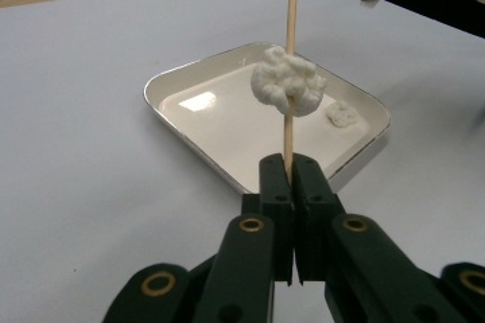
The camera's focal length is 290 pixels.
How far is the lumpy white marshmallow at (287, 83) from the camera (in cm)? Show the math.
Real size ≈ 1.9 cm
Edges: (276, 105), (301, 58)
Size in the image = sqrt((301 - 276)^2 + (105 - 58)^2) = 53 px
Depth = focal length * real size / size in the image = 290 * 1.9 / 53 = 10.4 cm
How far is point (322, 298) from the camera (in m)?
0.141
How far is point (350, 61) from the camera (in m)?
0.322
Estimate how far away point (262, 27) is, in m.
0.354
